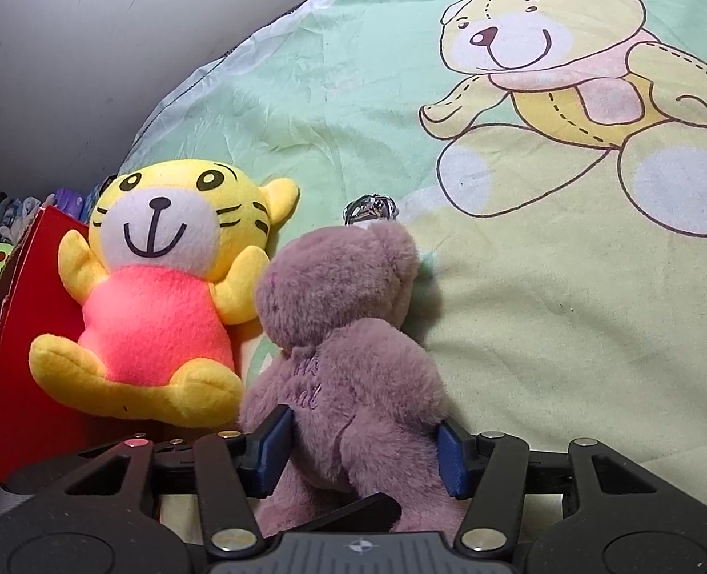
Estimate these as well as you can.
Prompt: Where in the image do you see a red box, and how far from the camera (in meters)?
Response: (21, 427), 0.182 m

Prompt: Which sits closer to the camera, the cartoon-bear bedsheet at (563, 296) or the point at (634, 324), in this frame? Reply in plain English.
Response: The point at (634, 324) is the nearer one.

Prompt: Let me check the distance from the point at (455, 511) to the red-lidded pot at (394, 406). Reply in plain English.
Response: I can't spot any red-lidded pot.

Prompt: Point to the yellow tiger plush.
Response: (157, 306)

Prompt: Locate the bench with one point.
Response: I can't spot any bench.

